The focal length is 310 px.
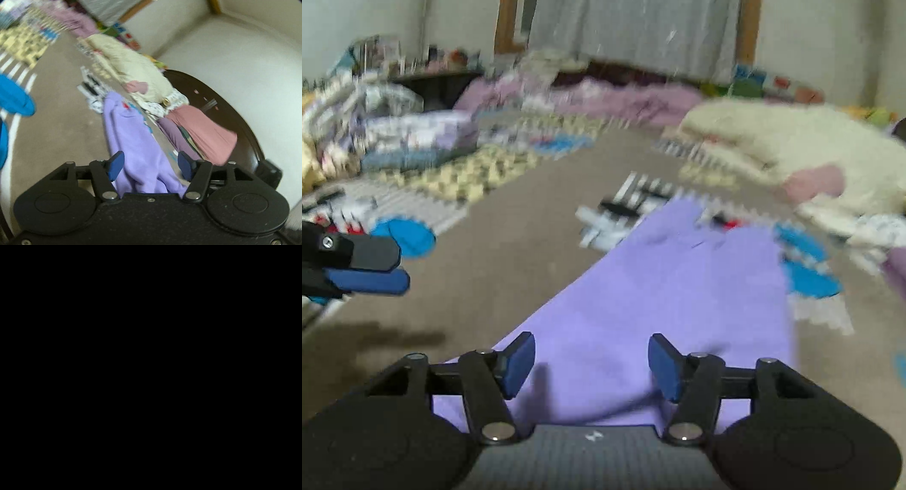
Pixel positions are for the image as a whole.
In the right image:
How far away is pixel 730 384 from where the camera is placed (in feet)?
0.28

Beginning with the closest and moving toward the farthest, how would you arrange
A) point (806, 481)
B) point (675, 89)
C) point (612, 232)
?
point (806, 481) → point (612, 232) → point (675, 89)

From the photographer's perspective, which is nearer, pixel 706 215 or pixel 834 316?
pixel 834 316

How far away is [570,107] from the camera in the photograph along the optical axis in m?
1.25

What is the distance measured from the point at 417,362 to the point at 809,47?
1.95 metres

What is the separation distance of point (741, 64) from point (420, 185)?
5.190 feet

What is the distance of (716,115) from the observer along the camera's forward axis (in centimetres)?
96.3

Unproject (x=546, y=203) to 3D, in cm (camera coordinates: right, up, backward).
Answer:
(-8.2, 6.0, -45.2)

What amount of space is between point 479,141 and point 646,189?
462mm

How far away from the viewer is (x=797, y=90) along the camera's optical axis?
1305mm

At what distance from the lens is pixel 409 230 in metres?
0.34

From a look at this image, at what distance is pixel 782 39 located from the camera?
1.23 metres

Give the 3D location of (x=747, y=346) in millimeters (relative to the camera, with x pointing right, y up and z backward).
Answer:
(111, -76, -216)

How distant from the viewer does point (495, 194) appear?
46.1 cm

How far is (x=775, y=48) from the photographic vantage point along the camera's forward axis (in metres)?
1.26

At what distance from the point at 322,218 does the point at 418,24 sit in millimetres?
2260

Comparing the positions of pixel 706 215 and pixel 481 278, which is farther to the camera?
pixel 706 215

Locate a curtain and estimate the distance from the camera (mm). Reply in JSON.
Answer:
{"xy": [639, 23], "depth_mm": 1358}
